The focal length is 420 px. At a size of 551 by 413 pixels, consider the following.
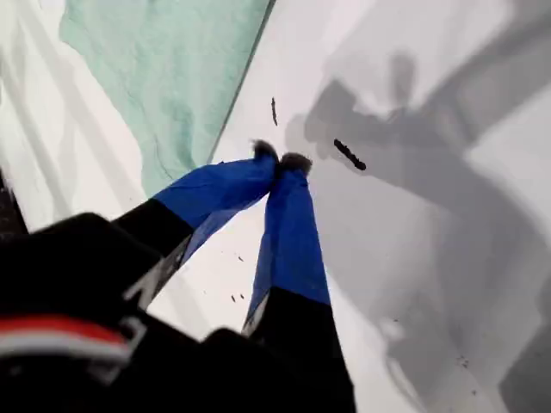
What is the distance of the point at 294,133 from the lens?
0.595 feet

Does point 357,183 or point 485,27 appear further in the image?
point 357,183

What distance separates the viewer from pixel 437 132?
137 millimetres

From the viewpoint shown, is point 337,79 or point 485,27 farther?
point 337,79

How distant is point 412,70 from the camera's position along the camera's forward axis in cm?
13.7

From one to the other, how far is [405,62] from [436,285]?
0.079 metres

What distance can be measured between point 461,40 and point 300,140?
73 millimetres

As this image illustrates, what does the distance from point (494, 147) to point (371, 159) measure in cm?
4.3

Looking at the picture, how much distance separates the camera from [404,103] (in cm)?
14.3

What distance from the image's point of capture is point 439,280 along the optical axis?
0.500 ft

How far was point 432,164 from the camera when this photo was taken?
0.465ft

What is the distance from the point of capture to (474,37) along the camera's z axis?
122 mm

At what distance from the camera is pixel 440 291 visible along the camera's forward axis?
15.3cm

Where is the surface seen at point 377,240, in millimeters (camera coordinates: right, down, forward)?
(41, 13, 167)

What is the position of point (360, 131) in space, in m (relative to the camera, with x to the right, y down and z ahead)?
(0.033, -0.028, 0.158)

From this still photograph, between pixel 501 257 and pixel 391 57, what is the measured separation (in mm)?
74

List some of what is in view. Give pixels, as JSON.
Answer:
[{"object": "shirt", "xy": [164, 69]}]
